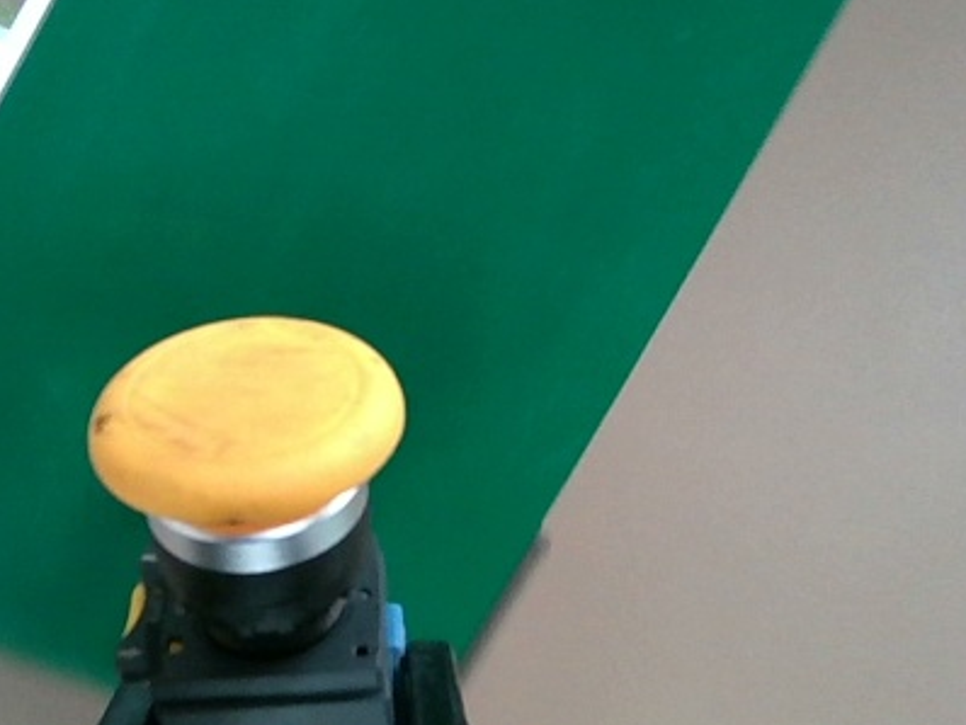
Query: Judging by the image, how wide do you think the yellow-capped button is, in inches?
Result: 1.5
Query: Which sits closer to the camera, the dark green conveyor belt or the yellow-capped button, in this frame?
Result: yellow-capped button
